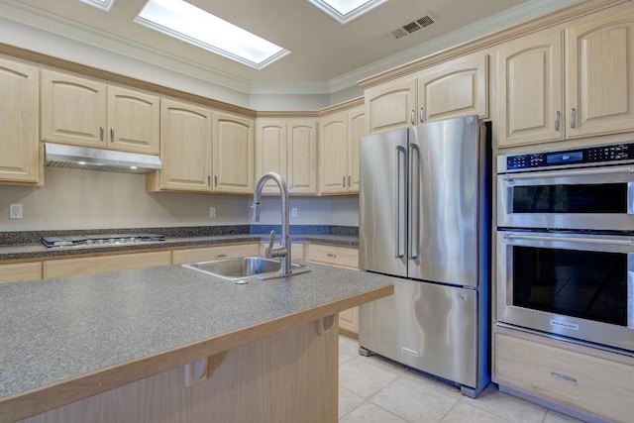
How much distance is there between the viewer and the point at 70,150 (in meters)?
2.49

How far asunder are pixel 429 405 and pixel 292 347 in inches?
49.3

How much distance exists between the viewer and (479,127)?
2051 millimetres

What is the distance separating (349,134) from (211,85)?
5.43 feet

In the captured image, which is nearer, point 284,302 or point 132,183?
point 284,302

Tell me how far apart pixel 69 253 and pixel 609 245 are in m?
3.24

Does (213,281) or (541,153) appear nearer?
(213,281)

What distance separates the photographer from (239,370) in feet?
3.56

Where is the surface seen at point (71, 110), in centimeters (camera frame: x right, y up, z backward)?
(-186, 77, -255)

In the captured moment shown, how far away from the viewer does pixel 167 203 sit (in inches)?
134

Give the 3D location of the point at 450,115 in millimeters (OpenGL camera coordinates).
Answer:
(904, 652, -2273)

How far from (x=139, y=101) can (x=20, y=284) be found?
2.16 meters

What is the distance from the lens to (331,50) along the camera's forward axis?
316 cm

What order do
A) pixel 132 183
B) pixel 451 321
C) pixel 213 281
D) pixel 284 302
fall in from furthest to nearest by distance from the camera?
pixel 132 183 → pixel 451 321 → pixel 213 281 → pixel 284 302

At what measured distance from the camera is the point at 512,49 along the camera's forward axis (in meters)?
2.02

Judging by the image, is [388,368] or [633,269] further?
[388,368]

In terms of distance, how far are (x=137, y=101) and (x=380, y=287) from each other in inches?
108

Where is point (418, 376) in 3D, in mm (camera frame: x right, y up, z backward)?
(704, -1147, -2322)

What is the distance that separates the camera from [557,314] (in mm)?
1848

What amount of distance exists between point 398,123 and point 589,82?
3.74ft

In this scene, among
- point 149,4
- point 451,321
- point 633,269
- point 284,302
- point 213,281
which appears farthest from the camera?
point 149,4

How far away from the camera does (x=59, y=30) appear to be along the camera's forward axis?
2.73 metres

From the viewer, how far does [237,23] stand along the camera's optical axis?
270cm
